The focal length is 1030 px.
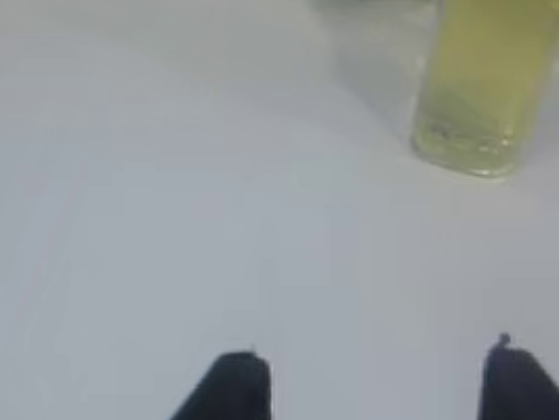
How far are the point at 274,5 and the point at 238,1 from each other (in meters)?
0.021

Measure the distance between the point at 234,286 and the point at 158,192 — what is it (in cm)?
6.8

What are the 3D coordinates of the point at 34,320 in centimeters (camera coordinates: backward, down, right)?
(-47.9, 4.9, -10.9)

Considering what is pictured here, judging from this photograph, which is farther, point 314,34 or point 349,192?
point 314,34

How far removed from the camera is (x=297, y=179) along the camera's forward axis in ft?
1.758

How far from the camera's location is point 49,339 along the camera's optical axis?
0.474m

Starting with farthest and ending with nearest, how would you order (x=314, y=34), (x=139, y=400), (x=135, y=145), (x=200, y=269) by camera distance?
(x=314, y=34) → (x=135, y=145) → (x=200, y=269) → (x=139, y=400)

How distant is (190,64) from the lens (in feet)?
1.905

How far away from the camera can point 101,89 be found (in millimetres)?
565

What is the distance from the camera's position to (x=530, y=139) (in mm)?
561

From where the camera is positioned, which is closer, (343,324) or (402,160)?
(343,324)

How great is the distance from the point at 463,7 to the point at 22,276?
0.782 feet

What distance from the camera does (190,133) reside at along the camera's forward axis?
21.68 inches

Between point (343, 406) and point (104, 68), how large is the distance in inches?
9.28

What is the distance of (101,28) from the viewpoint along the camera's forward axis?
593mm

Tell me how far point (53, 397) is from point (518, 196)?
0.822 ft

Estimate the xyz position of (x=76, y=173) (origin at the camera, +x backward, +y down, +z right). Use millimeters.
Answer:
(-531, -19, -102)

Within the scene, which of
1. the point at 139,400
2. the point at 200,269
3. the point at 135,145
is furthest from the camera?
the point at 135,145

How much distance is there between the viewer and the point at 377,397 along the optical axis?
0.464 m

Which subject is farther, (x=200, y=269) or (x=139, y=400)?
(x=200, y=269)

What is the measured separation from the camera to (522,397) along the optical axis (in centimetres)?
10.4

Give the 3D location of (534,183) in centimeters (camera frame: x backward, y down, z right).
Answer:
(-54.2, -1.4, 13.6)

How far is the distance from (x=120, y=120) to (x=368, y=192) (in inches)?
5.39
